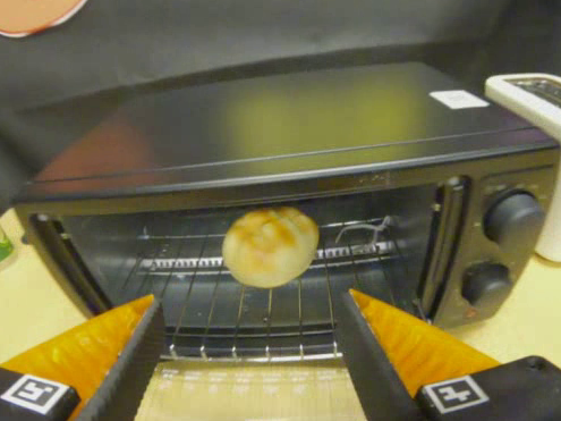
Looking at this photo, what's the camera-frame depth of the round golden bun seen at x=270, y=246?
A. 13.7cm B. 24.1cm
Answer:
B. 24.1cm
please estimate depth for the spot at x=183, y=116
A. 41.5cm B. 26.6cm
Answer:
B. 26.6cm
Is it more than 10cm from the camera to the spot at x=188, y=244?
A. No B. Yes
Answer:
B. Yes
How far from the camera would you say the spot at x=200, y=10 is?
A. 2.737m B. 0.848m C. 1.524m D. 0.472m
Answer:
D. 0.472m
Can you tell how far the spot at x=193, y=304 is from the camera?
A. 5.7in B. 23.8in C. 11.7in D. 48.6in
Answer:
C. 11.7in
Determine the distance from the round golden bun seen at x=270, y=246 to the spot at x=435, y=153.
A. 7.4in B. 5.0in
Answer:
B. 5.0in
